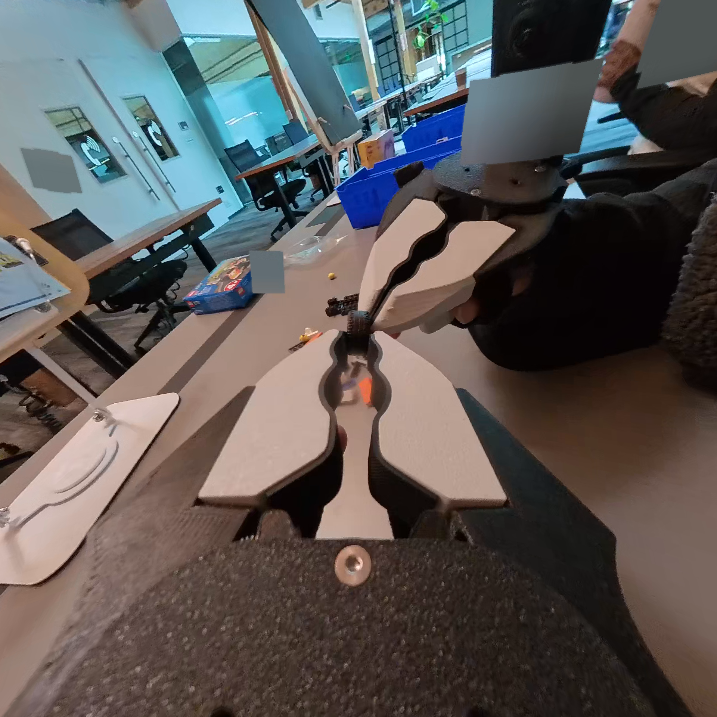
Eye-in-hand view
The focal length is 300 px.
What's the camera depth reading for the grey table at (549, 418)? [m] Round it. Its depth is about 0.23 metres.
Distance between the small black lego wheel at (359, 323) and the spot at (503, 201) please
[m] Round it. Around 0.11 metres, point to point.
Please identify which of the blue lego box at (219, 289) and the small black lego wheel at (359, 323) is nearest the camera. The small black lego wheel is closest.
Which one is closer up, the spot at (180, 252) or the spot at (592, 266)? It's the spot at (592, 266).
